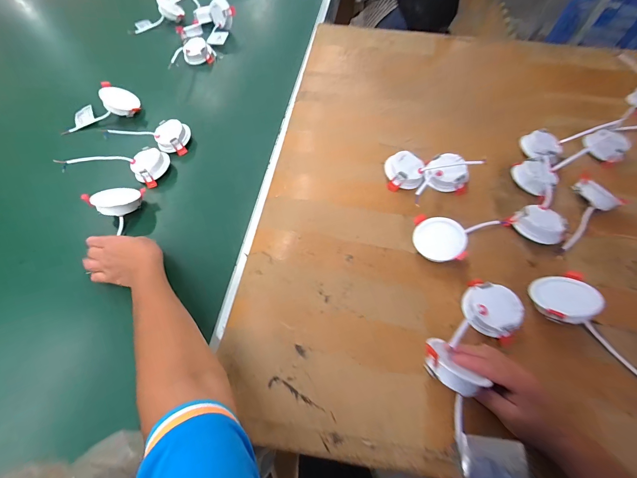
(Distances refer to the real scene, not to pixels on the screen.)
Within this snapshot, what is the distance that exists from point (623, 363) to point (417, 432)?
0.291m

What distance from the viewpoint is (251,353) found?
0.373 metres

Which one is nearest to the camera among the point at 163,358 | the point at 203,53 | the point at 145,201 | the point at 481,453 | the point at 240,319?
the point at 163,358

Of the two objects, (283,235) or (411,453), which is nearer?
(411,453)

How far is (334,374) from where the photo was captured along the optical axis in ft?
1.196

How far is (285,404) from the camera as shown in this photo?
0.347 meters

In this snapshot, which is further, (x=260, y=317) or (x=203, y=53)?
(x=203, y=53)

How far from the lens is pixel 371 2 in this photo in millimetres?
1068

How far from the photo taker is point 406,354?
37.4cm

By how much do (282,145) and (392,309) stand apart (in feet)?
1.227

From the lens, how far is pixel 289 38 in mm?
1033

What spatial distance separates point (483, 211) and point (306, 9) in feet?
3.707

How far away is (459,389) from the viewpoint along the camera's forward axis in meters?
0.305

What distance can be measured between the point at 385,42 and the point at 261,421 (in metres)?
0.867

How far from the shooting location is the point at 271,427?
33.2 cm

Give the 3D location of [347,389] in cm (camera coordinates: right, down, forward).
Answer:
(3.7, 18.9, 35.6)

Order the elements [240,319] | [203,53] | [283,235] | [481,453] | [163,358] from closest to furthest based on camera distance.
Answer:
[163,358] < [481,453] < [240,319] < [283,235] < [203,53]

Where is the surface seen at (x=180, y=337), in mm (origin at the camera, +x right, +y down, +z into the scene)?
(-140, 100, 287)

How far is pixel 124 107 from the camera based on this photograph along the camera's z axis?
61.0 centimetres

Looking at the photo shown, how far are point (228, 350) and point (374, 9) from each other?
123.6 centimetres

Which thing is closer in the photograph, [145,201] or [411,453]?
[411,453]

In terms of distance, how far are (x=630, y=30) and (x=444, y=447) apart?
2.685m

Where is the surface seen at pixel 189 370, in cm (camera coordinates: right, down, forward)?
(-11.5, 11.8, 25.4)
